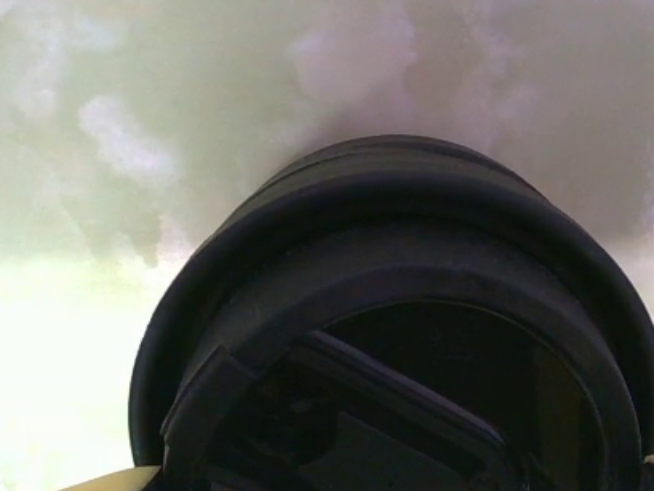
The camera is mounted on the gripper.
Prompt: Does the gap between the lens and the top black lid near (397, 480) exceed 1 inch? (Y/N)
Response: Y

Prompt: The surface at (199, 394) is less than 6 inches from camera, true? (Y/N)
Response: Y

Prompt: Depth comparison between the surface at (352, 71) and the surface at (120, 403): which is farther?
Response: the surface at (120, 403)

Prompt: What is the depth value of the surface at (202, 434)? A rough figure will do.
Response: roughly 3 inches

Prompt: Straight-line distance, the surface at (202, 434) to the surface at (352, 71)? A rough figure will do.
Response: roughly 4 inches

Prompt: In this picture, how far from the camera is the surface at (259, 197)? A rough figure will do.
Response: roughly 4 inches

